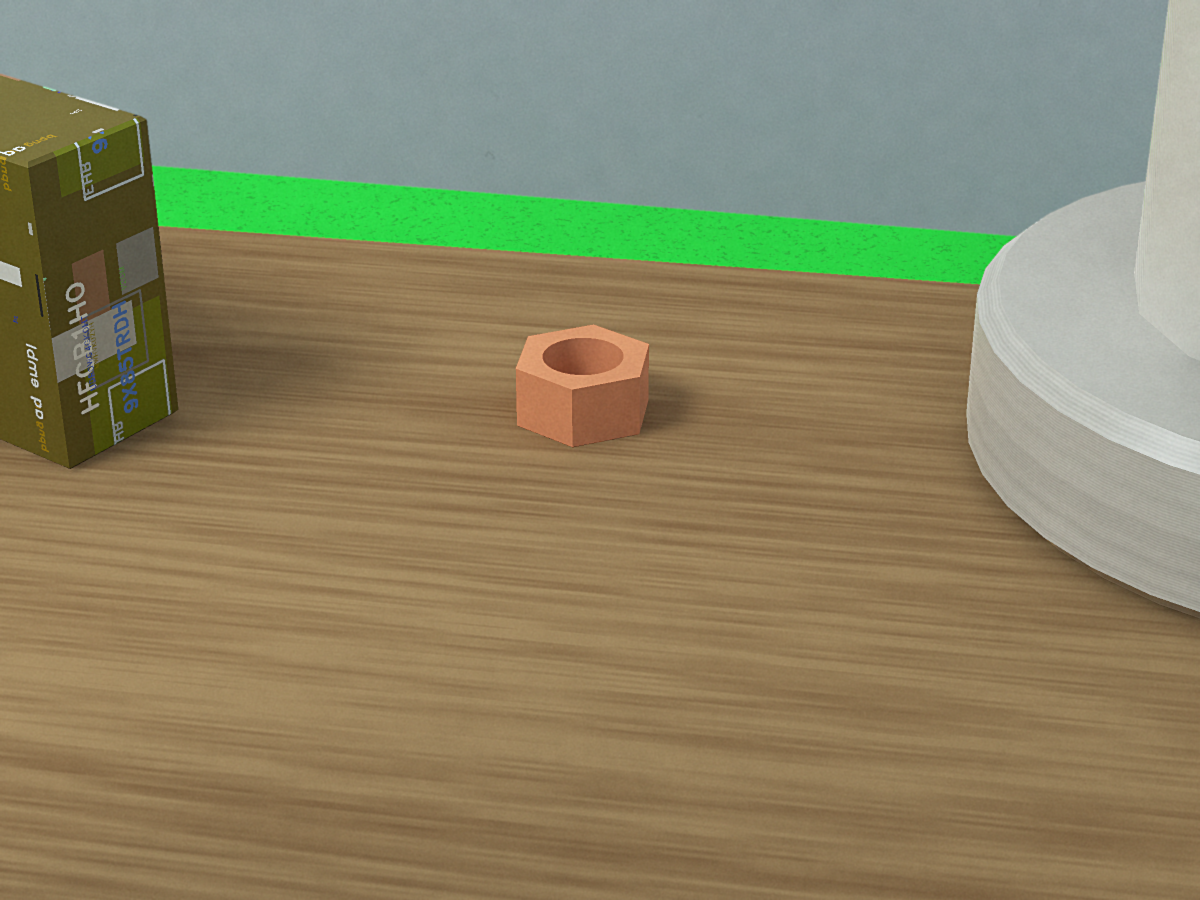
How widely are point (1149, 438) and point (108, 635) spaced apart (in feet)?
0.61

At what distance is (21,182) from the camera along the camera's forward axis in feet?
1.38

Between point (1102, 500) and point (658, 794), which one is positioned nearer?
point (658, 794)

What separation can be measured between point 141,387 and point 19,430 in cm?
2.6

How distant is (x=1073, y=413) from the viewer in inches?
15.93

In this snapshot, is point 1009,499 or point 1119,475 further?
point 1009,499

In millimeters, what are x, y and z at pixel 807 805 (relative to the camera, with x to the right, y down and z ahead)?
(33, 57, 358)

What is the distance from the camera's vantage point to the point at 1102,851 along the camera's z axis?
1.141ft

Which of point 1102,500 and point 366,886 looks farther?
point 1102,500

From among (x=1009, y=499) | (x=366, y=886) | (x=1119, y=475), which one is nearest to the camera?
(x=366, y=886)

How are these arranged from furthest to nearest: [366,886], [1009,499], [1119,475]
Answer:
[1009,499]
[1119,475]
[366,886]

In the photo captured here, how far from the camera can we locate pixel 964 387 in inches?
18.93

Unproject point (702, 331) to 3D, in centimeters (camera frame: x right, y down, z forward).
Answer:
(2.3, -2.7, 50.4)

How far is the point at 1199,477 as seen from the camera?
0.39 m

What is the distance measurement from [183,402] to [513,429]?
0.234ft

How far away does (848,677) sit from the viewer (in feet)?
1.27

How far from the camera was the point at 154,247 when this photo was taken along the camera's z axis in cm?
45.1

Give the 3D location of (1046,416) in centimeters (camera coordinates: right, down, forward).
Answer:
(8.2, -0.6, 41.1)

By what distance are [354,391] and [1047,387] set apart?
151mm

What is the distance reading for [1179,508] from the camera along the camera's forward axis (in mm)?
392

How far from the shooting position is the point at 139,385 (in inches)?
18.09

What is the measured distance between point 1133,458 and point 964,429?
0.07m
